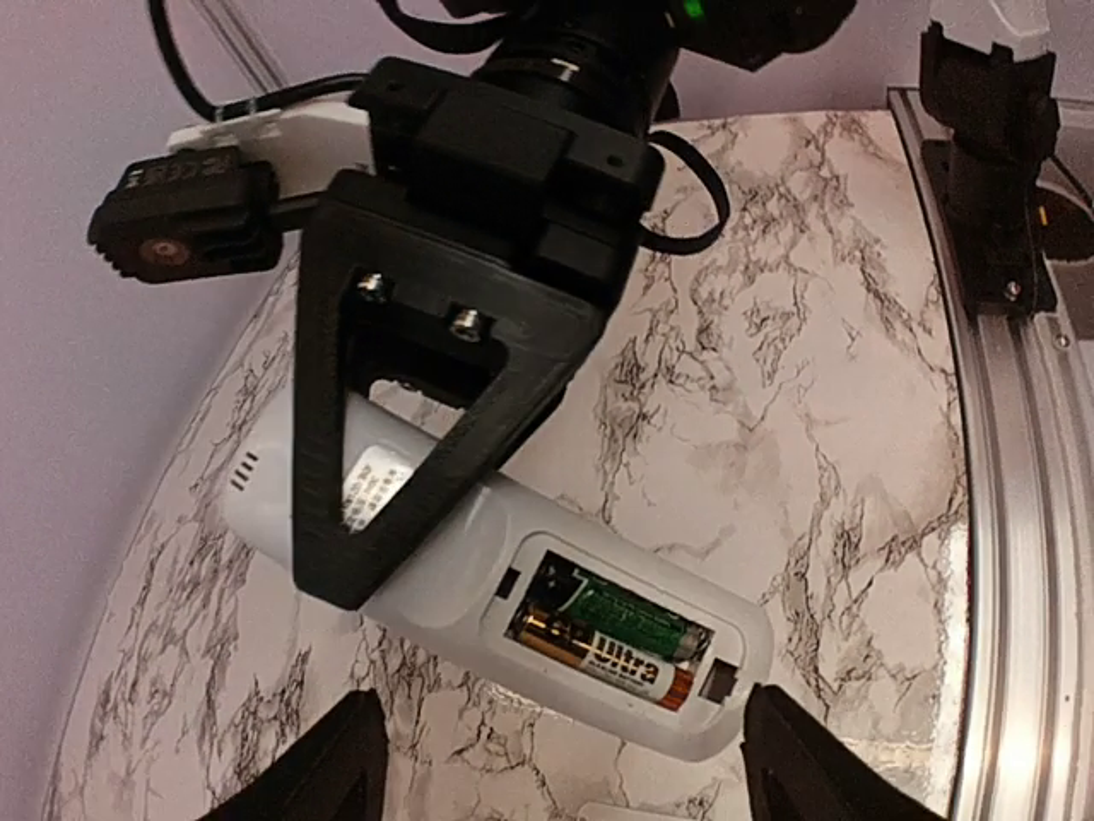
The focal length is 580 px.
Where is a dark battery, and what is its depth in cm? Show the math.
Location: (571, 590)
Endpoints: (610, 635), (631, 593)
Size in the image = √((631 - 610)² + (635 - 593)²) = 47 px
Physical size ≈ 1.0 cm
Distance = focal length × physical size / size in the image = 580 × 1.0 / 47 = 12.3 cm
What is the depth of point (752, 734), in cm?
9.4
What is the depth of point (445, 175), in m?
0.101
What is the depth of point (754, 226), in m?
0.410
